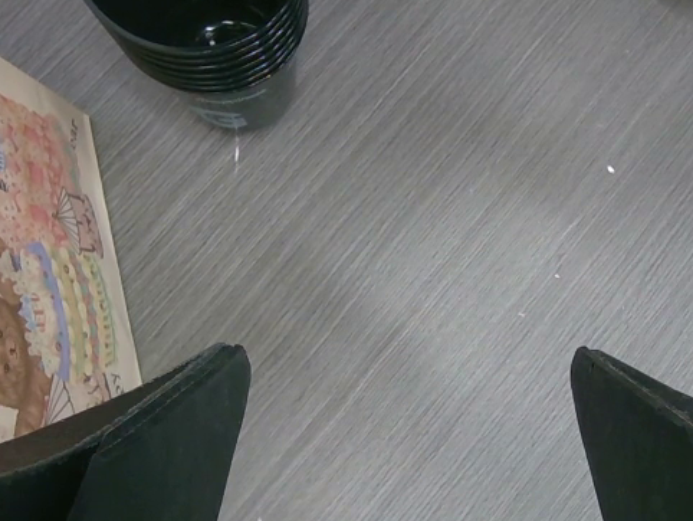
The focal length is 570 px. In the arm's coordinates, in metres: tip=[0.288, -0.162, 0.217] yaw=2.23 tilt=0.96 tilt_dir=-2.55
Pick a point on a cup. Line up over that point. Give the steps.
Cup: at (207, 16)
Where the gripper would land: (378, 343)
Gap right in the image ~ -0.097 m
Gap up in the image ~ 0.179 m
Image right, in the arm's axes = (cos(yaw), sin(yaw)) = (cos(2.23), sin(2.23)) = (-0.612, 0.790)
Image up, in the arm's axes = (-sin(yaw), cos(yaw)) = (-0.790, -0.612)
Move = gap right * image right + gap up * image up = -0.097 * (-0.612, 0.790) + 0.179 * (-0.790, -0.612) = (-0.082, -0.186) m
New position = tip + move = (0.288, -0.162) + (-0.082, -0.186) = (0.206, -0.348) m
Distance to move = sqrt((-0.082)**2 + (-0.186)**2) = 0.203 m
Lined up before moving (within 0.02 m)? 0.203 >= 0.02, so no
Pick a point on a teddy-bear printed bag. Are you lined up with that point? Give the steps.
Teddy-bear printed bag: at (48, 350)
Where the gripper would land: (378, 343)
Gap right in the image ~ -0.146 m
Gap up in the image ~ -0.001 m
Image right, in the arm's axes = (cos(yaw), sin(yaw)) = (cos(2.23), sin(2.23)) = (-0.612, 0.790)
Image up, in the arm's axes = (-sin(yaw), cos(yaw)) = (-0.790, -0.612)
Move = gap right * image right + gap up * image up = -0.146 * (-0.612, 0.790) + (-0.001) * (-0.790, -0.612) = (0.090, -0.115) m
New position = tip + move = (0.288, -0.162) + (0.090, -0.115) = (0.378, -0.277) m
Distance to move = sqrt(0.090**2 + (-0.115)**2) = 0.146 m
Lined up (within 0.02 m)? 0.146 >= 0.02, so no
